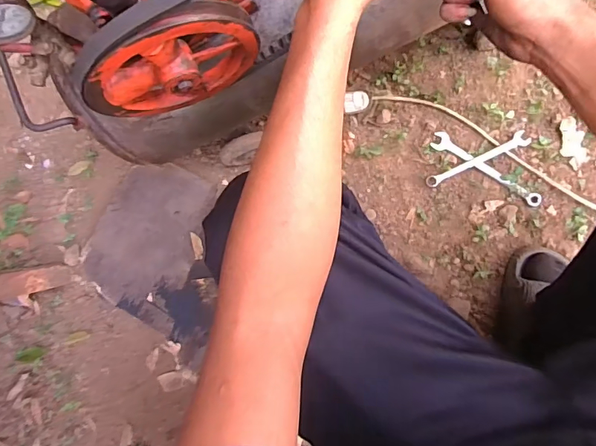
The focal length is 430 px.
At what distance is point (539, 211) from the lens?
25.32 inches

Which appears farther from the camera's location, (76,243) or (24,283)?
(76,243)

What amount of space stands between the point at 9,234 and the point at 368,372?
2.432 ft

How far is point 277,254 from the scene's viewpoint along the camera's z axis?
293 mm

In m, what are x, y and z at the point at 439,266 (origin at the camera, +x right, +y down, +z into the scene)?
(0.228, 0.067, 0.688)

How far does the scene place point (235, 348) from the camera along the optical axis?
0.924 ft

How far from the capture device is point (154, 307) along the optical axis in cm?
74.4

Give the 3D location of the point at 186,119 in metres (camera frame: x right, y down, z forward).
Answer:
(-0.136, -0.130, 0.517)

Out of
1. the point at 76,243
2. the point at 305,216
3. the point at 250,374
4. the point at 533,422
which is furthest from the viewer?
the point at 76,243

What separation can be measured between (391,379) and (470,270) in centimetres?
37.0

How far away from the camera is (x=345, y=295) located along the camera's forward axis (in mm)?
370

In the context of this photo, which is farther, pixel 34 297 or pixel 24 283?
pixel 34 297

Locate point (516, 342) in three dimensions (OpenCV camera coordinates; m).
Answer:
(0.301, 0.161, 0.597)

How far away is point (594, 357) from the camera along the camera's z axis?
1.178ft

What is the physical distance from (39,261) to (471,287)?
2.491 ft

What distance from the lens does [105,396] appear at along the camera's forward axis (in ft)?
2.552

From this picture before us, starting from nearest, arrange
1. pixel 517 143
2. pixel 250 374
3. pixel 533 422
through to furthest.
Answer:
1. pixel 250 374
2. pixel 533 422
3. pixel 517 143

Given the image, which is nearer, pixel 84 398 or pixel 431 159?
pixel 431 159

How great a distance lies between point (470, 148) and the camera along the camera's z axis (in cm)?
65.9

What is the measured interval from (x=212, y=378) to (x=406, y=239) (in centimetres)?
48.3

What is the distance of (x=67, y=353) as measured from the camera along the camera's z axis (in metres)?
0.803

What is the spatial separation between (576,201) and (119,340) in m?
0.783

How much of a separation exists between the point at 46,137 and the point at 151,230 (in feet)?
0.950
